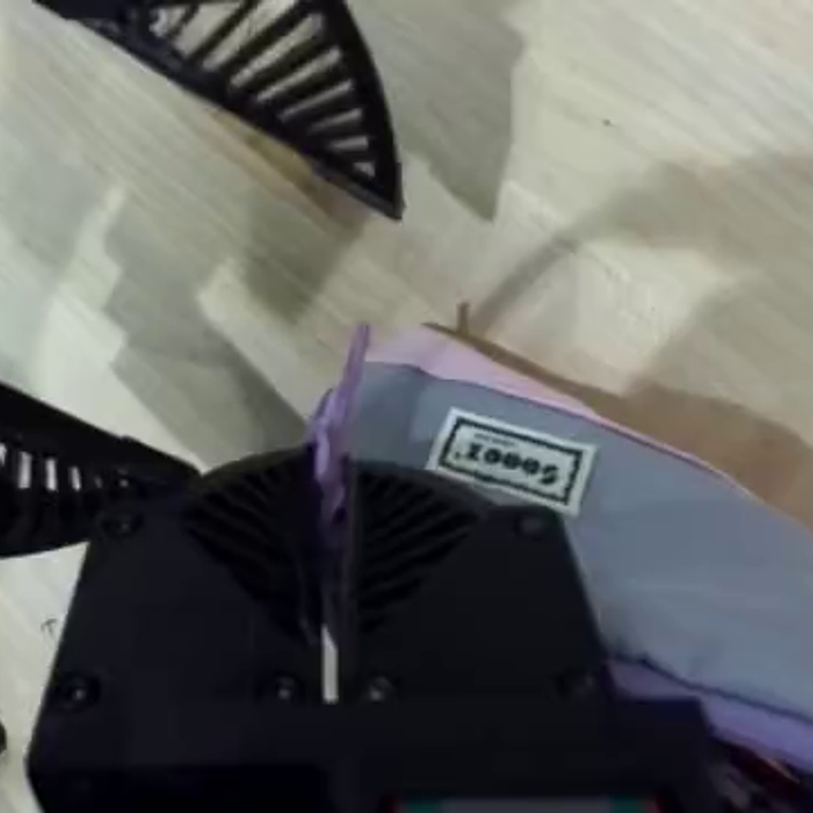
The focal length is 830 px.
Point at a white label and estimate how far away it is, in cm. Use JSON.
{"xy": [516, 461], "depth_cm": 20.8}
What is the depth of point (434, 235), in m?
0.267
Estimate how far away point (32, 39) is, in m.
0.319
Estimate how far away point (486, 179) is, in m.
0.258
